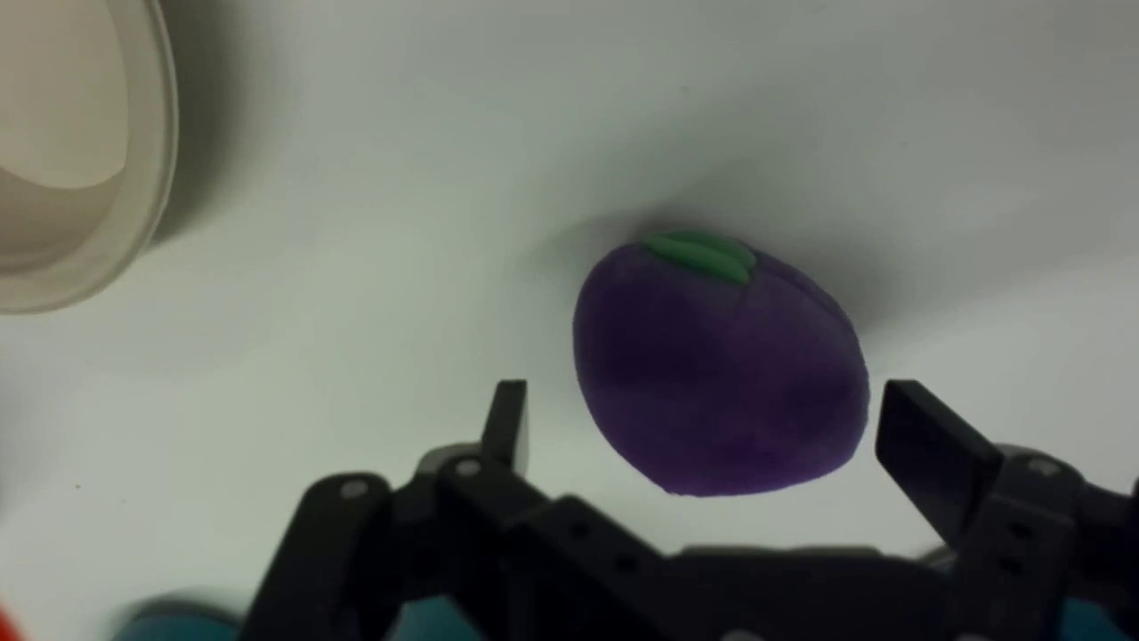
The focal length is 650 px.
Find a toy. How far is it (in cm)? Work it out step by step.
Pixel: (721, 373)
Opposite edges: (577, 372), (861, 351)
Size in pixels = √((861 - 577)² + (372 - 351)²) = 285 px
Real size ≈ 7.3 cm
Depth = focal length × real size / size in pixels = 650 × 7.3 / 285 = 16.6 cm
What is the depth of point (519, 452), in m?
0.137
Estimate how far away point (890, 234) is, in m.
0.195
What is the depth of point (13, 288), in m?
0.209
